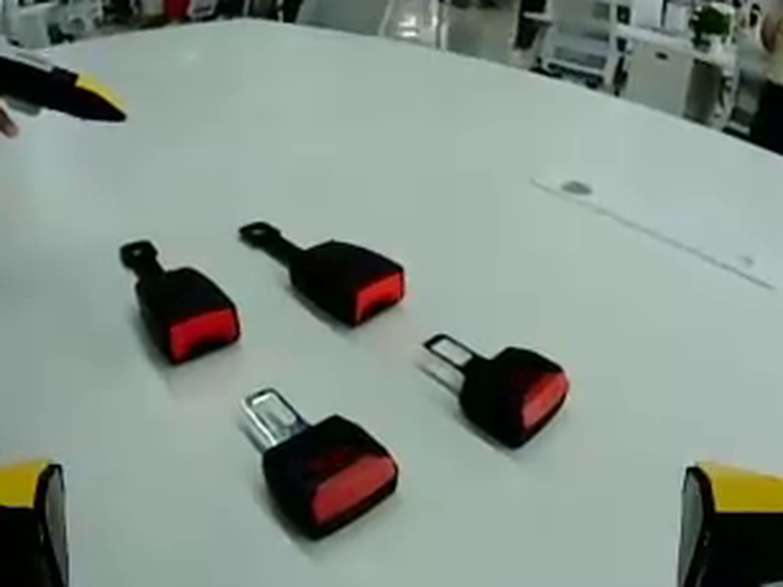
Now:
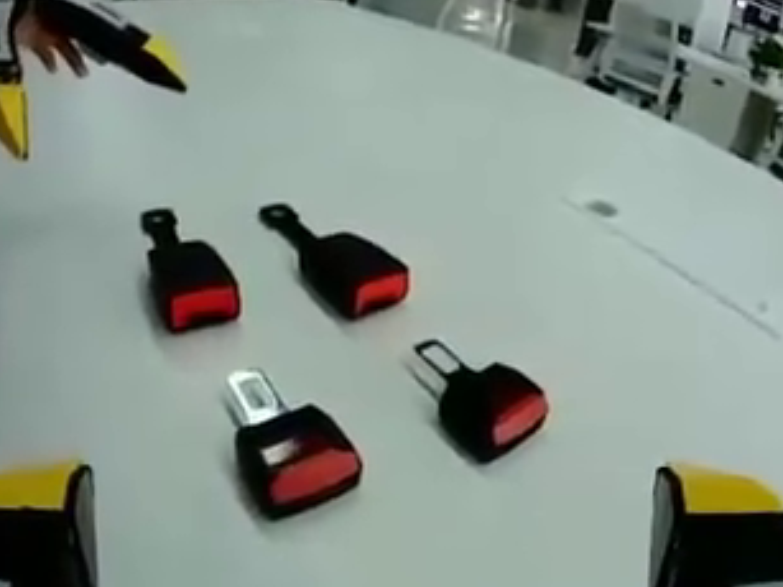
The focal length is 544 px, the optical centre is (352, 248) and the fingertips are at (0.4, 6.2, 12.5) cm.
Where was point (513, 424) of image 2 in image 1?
[538, 406]
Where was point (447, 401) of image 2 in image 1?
[467, 393]
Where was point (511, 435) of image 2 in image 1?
[537, 416]
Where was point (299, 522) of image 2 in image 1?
[342, 536]
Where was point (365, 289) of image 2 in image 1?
[363, 294]
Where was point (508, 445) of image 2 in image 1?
[536, 426]
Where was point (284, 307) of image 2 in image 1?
[283, 322]
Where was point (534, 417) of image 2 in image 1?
[556, 395]
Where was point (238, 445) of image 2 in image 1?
[266, 468]
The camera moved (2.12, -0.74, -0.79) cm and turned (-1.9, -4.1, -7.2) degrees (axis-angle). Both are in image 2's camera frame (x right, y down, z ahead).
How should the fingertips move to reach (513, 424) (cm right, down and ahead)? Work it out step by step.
In image 1: (538, 406)
Lens distortion: large, but it mostly cancels out here
Corrected for the turn = (538, 406) rotated by (1.9, 4.1, 7.2) degrees = (560, 415)
Disparity in x = 560 − 513 = 47 px
Pixels from centre = 560 − 352 = 208 px
Depth = (focal length × move right − pixels from centre × move ahead) ÷ disparity = (544 × 2.12 − 208 × (-0.79)) ÷ 47 = (1153.28 − (-164.32)) ÷ 47 = 1317.6 ÷ 47 = 28.0 cm
Right of the camera ≈ 8.9 cm
Down from the camera ≈ 9.7 cm
From the fingertips = (right, down, depth) − fingertips = (8.9, 9.7, 28.0) − (0.4, 6.2, 12.5) = (8.5, 3.5, 15.5) cm
Between the fingers? no
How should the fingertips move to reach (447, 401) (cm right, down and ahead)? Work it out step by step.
In image 1: (467, 393)
Lens distortion: small
Corrected for the turn = (467, 393) rotated by (1.9, 4.1, 7.2) degrees = (489, 392)
Disparity in x = 489 − 447 = 42 px
Pixels from centre = 489 − 352 = 137 px
Depth = (focal length × move right − pixels from centre × move ahead) ÷ disparity = (544 × 2.12 − 137 × (-0.79)) ÷ 42 = (1153.28 − (-108.23)) ÷ 42 = 1261.51 ÷ 42 = 30.0 cm
Right of the camera ≈ 5.5 cm
Down from the camera ≈ 8.8 cm
From the fingertips = (right, down, depth) − fingertips = (5.5, 8.8, 30.0) − (0.4, 6.2, 12.5) = (5.1, 2.6, 17.5) cm
Between the fingers? no
